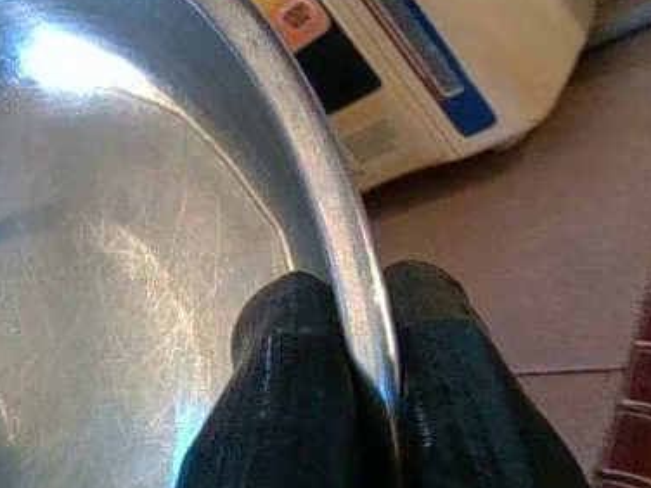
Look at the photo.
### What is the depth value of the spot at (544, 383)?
Approximately 19.7 centimeters.

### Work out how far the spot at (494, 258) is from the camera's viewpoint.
Approximately 26.1 centimeters.

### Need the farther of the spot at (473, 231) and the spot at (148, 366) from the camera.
The spot at (473, 231).

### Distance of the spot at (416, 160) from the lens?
Approximately 30.4 centimeters.

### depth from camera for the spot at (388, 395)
Approximately 7.1 centimeters.

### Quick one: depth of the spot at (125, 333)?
Approximately 13.0 centimeters.

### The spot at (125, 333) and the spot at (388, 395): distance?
Approximately 7.3 centimeters.

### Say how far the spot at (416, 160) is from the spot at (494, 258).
Approximately 6.4 centimeters.

